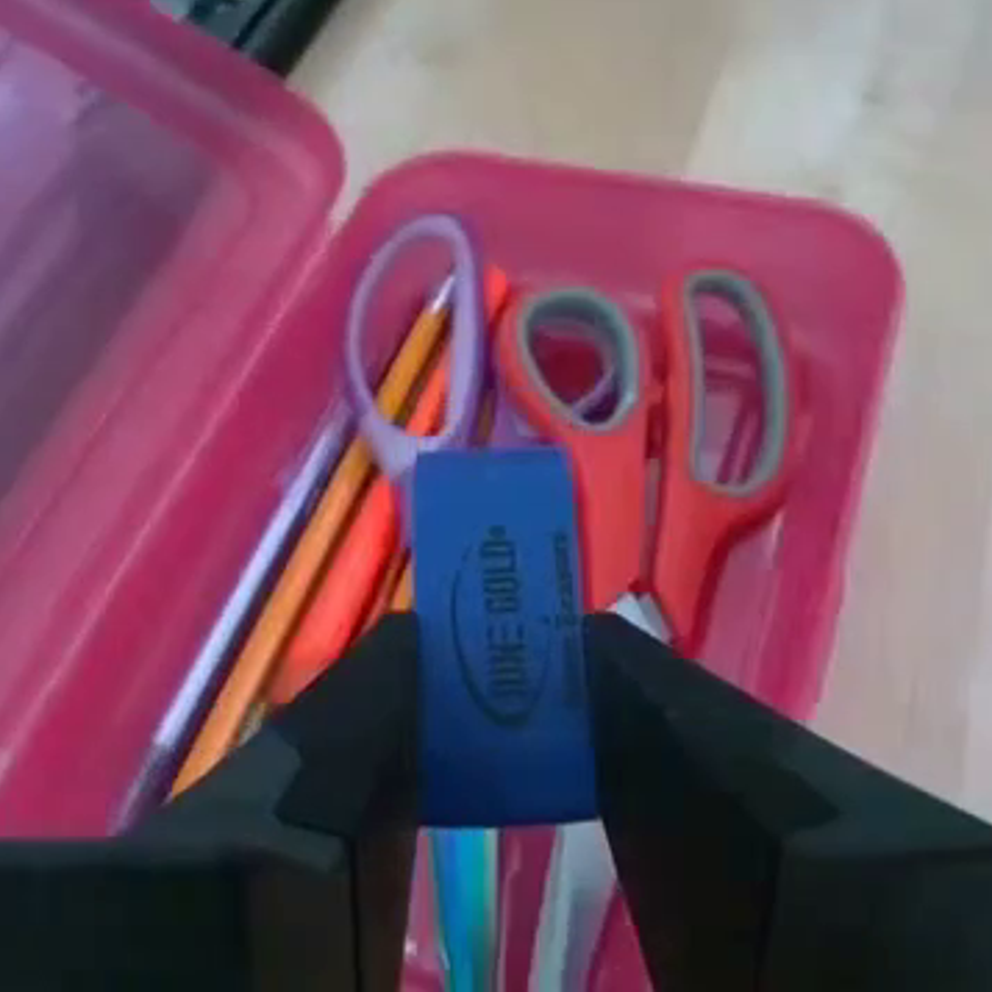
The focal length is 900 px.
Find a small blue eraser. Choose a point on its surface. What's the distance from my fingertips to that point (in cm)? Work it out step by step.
Where the fingertips would meet: at (507, 657), depth ≈ 11.0 cm
Small blue eraser: at (501, 618), depth ≈ 10.6 cm
Forward = object depth − fingertip depth = 10.6 − 11.0 = -0.4 cm
Right of the fingertips ≈ -0.1 cm
Down from the fingertips ≈ -0.5 cm
Distance = √(forward² + right² + down²) = √((-0.4)² + (-0.1)² + (-0.5)²) = 0.6 cm
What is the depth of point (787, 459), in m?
0.210
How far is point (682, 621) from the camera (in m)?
0.196
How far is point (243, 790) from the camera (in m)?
0.064
